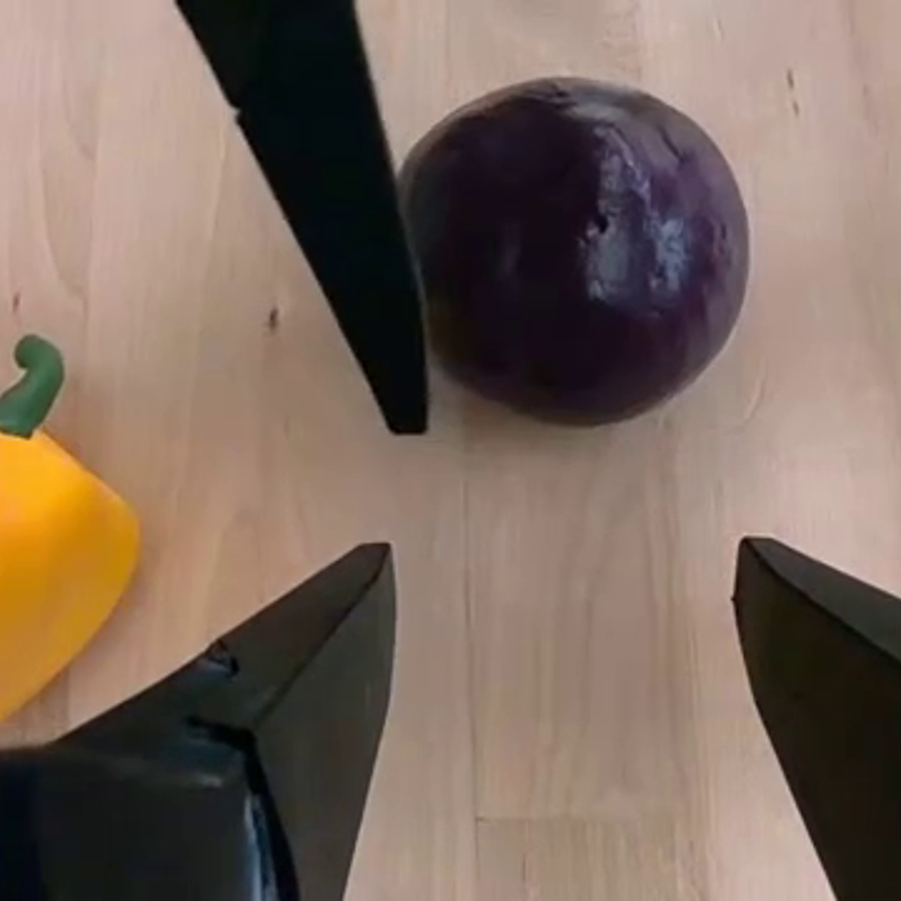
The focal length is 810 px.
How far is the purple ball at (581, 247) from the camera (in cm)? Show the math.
Actual size ≈ 6.2 cm
Endpoints: (545, 79), (619, 422)
Size in the image = √((619 - 545)² + (422 - 79)²) = 351 px
Depth = focal length · actual size / size in the image = 810 · 6.2 / 351 = 14.3 cm
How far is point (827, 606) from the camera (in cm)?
8.3
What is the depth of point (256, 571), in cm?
18.4
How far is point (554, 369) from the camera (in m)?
0.143
